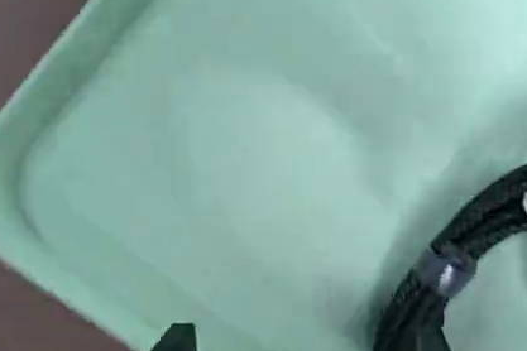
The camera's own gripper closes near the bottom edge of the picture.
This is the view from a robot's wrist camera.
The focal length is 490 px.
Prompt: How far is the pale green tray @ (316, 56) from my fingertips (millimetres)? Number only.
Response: 106

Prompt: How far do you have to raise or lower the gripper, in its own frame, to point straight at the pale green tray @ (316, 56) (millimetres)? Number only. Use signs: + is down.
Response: -95

